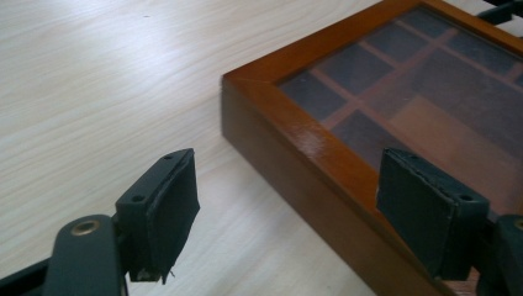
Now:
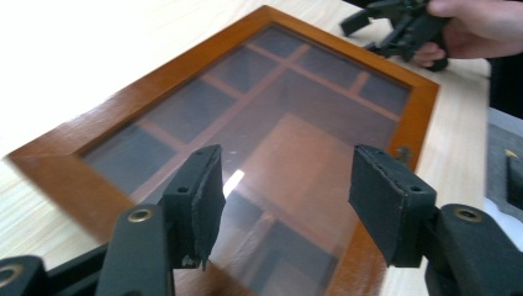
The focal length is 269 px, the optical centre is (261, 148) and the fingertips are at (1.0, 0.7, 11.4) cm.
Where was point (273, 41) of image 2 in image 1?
[420, 21]
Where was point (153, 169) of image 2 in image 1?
[330, 110]
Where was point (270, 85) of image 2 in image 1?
[422, 60]
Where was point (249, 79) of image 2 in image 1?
[402, 52]
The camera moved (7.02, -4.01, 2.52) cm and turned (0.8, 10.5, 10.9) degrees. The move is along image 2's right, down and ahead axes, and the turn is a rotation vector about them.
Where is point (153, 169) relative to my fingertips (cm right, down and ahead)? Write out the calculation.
Same point in image 1: (330, 110)
Lens distortion: small
Corrected for the turn = (330, 110) rotated by (-0.8, -10.5, -10.9) degrees = (272, 107)
Shift in x = 272 - 153 = 119 px
Pixels from centre = 272 - 261 = 11 px
Depth = (focal length * move right - pixels from centre * move ahead) / shift = (269 * 7.02 - 11 * 2.52) / 119 = (1888.38 - 27.72) / 119 = 1860.66 / 119 = 15.6 cm
Right of the camera = (x - centre x) * depth / focal length = (153 - 261) * 15.6 / 269 = -6.3 cm
Down from the camera = (y - centre y) * depth / focal length = (169 - 148) * 15.6 / 269 = 1.2 cm
From the fingertips = (right, down, depth) - fingertips = (-6.3, 1.2, 15.6) - (1.0, 0.7, 11.4) = (-7.3, 0.5, 4.2) cm
Between the fingers? no
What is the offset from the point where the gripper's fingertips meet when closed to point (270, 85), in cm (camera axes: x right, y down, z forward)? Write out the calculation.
Same point in image 1: (422, 60)
Lens distortion: small
Corrected for the turn = (422, 60) rotated by (-0.8, -10.5, -10.9) degrees = (344, 49)
Shift in x = 344 - 270 = 74 px
Pixels from centre = 344 - 261 = 83 px
Depth = (focal length * move right - pixels from centre * move ahead) / shift = (269 * 7.02 - 83 * 2.52) / 74 = (1888.38 - 209.16) / 74 = 1679.22 / 74 = 22.7 cm
Right of the camera = (x - centre x) * depth / focal length = (270 - 261) * 22.7 / 269 = 0.8 cm
Down from the camera = (y - centre y) * depth / focal length = (85 - 148) * 22.7 / 269 = -5.3 cm
From the fingertips = (right, down, depth) - fingertips = (0.8, -5.3, 22.7) - (1.0, 0.7, 11.4) = (-0.2, -6.0, 11.3) cm
Between the fingers? no
